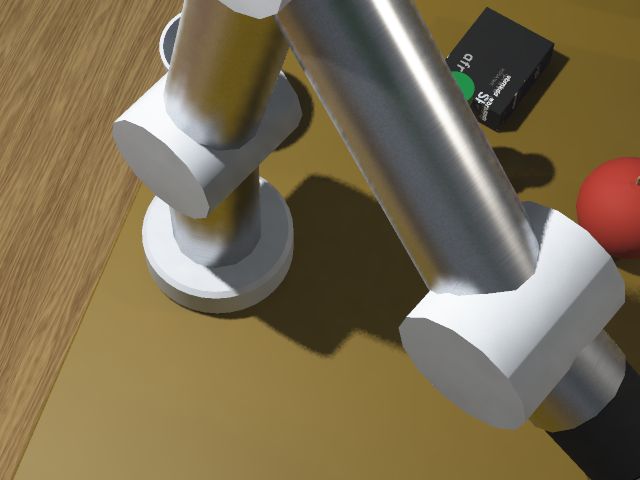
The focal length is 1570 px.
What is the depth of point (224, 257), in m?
1.246
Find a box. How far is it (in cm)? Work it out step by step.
Position in the image: (499, 64)
Opposite edges: (460, 40), (527, 91)
Size in the image = sqrt((527 - 460)^2 + (91 - 40)^2) = 84 px
True size ≈ 7.3 cm
Depth = focal length * true size / size in the image = 1570 * 7.3 / 84 = 136.4 cm
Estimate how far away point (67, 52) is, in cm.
225.0
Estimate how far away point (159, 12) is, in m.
2.285
